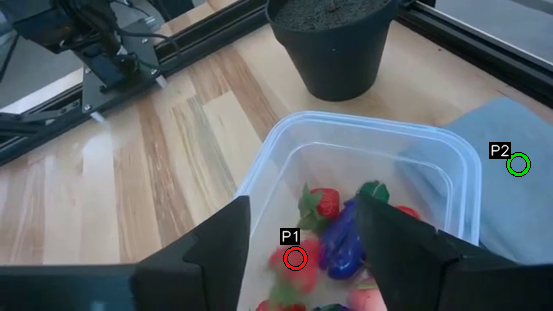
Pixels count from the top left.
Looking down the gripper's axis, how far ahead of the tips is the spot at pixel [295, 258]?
It's 0.063 m.
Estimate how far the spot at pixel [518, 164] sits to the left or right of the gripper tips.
For the spot at pixel [518, 164]: 0.163 m right.
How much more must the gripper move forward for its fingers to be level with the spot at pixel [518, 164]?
0.092 m in the pointing direction.
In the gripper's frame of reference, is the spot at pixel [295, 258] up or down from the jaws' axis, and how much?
0.080 m down.
